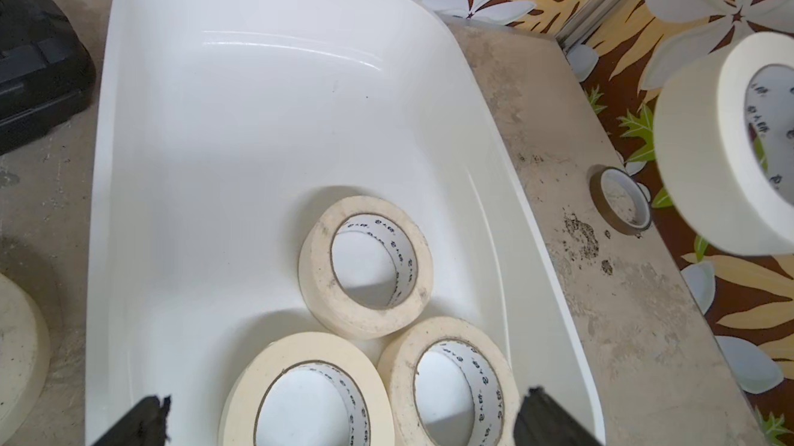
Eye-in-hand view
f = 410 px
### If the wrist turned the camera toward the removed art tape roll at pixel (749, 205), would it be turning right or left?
Right.

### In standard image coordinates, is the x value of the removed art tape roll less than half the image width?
No.

